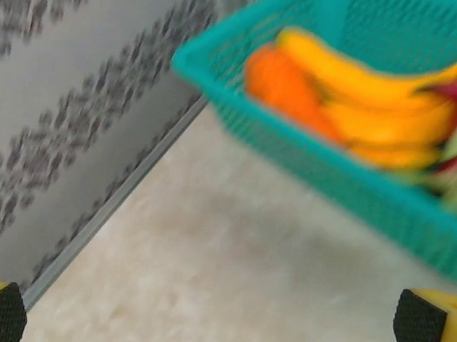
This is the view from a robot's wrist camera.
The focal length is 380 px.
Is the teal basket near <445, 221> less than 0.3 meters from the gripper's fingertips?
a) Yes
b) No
a
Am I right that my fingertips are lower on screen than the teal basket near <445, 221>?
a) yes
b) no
a
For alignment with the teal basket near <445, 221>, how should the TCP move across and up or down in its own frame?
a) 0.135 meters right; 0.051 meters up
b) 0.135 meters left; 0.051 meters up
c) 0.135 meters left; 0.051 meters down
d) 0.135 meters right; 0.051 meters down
d
